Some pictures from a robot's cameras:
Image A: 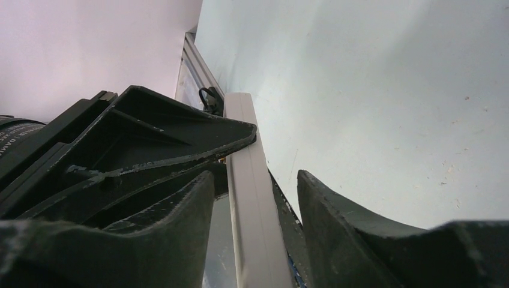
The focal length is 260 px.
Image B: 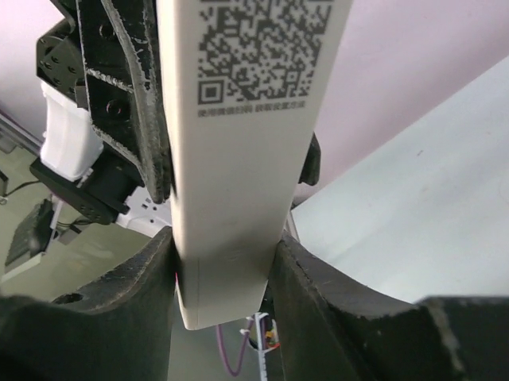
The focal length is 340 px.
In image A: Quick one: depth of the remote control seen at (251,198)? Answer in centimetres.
12.4
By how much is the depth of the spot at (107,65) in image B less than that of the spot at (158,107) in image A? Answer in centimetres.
2.5
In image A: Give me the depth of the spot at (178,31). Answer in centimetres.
64.5
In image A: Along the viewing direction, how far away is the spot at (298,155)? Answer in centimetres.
34.3
